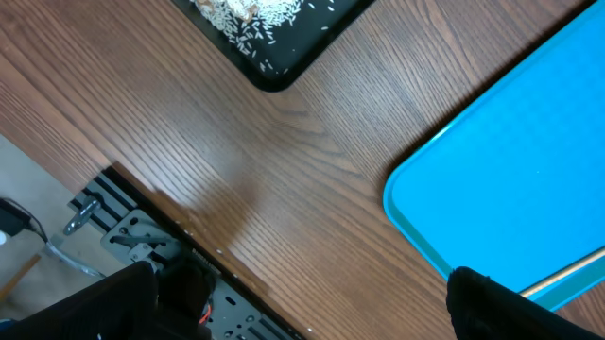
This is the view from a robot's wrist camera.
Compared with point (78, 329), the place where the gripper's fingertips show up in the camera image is higher.
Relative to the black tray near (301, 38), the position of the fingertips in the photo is lower.
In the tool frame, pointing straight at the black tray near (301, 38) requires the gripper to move up.
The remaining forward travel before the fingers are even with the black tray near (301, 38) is 25.2 cm.
